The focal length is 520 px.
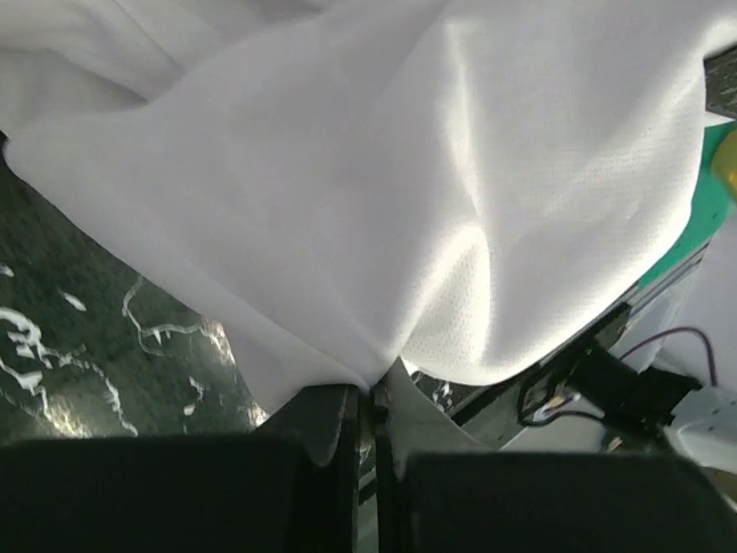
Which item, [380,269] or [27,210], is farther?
[27,210]

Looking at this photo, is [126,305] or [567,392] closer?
[126,305]

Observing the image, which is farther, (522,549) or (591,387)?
(591,387)

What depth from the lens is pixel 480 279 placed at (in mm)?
139

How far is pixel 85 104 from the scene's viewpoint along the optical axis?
0.164 metres

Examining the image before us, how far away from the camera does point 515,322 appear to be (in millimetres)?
148

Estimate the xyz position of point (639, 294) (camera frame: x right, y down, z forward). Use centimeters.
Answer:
(34.3, 2.3, 64.6)

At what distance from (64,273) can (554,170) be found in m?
0.180

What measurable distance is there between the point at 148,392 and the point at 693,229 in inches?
24.43

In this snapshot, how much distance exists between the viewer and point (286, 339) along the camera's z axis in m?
0.116

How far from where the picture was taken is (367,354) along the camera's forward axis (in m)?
0.112

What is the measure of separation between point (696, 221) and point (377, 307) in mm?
626

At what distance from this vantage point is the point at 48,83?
15.9 centimetres

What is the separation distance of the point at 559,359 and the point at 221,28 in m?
0.514

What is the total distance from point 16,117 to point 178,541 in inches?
6.70

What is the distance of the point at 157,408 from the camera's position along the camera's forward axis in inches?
10.37

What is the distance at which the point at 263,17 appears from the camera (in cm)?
18.6

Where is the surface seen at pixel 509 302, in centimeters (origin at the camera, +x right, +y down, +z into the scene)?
(4.0, 0.7, 14.8)

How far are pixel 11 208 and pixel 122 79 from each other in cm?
5.9

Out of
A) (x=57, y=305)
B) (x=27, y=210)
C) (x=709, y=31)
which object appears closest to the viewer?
(x=709, y=31)

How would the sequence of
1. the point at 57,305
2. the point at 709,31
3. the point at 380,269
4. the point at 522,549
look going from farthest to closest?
the point at 57,305
the point at 709,31
the point at 380,269
the point at 522,549

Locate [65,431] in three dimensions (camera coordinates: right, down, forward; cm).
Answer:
(-13.9, 7.1, 23.7)

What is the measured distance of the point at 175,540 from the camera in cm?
3.0
